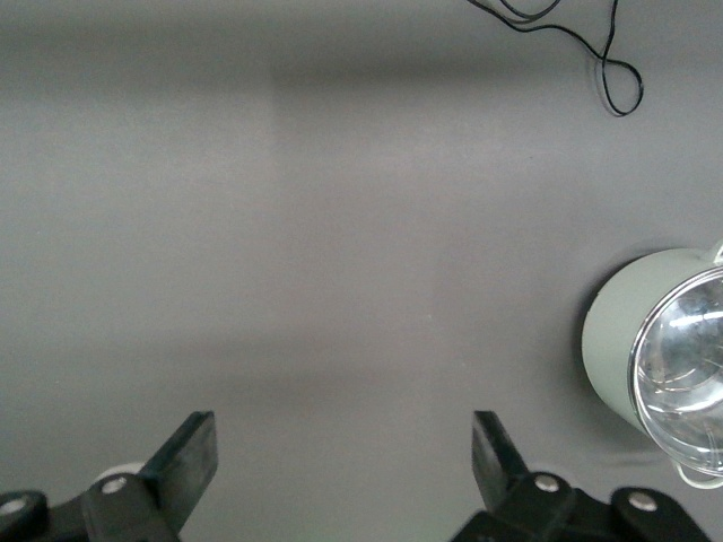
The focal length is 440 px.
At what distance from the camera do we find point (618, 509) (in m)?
0.10

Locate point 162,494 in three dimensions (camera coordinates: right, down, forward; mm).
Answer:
(-54, 59, 116)

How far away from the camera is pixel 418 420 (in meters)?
0.63

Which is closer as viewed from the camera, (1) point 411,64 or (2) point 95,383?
(1) point 411,64

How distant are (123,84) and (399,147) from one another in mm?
370

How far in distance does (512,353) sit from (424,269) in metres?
0.17

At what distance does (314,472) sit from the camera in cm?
64.6

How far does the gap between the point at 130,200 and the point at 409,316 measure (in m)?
0.41

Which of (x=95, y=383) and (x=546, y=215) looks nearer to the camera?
(x=546, y=215)

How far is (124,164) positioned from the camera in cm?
58.2

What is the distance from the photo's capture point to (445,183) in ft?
1.90

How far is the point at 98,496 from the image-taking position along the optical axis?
103 millimetres

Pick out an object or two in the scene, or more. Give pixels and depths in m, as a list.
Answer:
- pale green lidded pot (662, 360): 0.576 m

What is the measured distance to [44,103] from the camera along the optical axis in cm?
57.2

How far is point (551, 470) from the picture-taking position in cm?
63.6

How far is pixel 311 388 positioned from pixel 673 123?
60.3 cm

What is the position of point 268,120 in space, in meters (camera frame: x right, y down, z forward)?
(-0.126, -0.200, 0.571)
